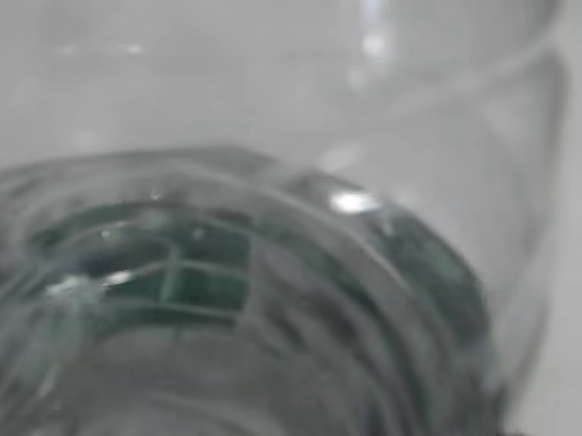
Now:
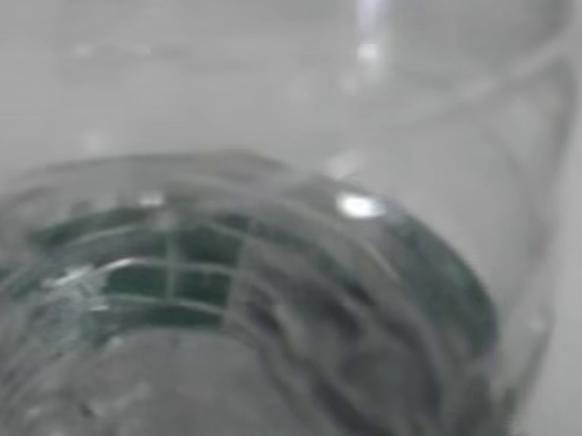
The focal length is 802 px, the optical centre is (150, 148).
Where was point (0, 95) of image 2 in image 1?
out of view
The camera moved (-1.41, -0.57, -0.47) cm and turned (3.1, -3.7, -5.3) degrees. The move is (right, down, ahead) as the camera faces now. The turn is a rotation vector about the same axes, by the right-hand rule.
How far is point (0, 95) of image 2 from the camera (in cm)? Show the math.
Match in image 1: out of view, so can't triangulate
Depth ≈ 29.9 cm
